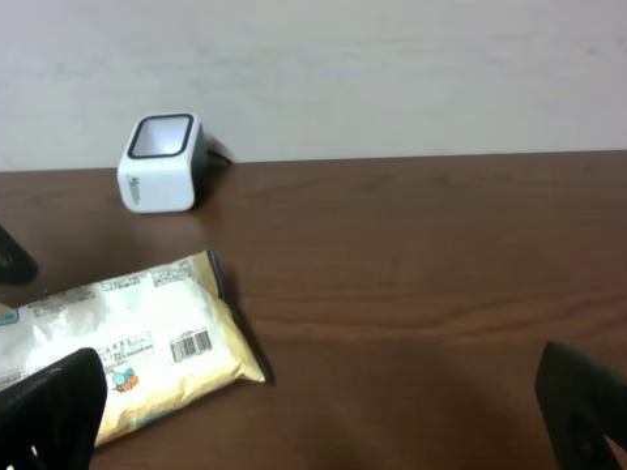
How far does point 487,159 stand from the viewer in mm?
568

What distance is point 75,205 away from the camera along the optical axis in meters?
0.54

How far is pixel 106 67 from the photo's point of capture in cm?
55.7

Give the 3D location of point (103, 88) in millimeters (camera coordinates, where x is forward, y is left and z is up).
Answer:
(573, 285, 200)

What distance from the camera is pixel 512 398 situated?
0.27 m

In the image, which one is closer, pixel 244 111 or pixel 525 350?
pixel 525 350

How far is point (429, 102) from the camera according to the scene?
0.55m

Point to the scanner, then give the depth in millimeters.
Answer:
(162, 163), 470 millimeters

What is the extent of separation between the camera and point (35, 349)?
0.26 meters

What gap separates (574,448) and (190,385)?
229 millimetres

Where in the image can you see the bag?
(97, 346)

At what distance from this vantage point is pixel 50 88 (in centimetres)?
57.8

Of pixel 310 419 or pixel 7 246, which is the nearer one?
pixel 7 246

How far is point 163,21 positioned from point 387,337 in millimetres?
465

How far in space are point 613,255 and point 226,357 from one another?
350 millimetres

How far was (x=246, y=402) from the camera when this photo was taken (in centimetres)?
27.9

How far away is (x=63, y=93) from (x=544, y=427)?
662 millimetres

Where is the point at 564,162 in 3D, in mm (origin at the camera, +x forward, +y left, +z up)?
(542, -324, 94)

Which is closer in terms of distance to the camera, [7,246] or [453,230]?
[7,246]
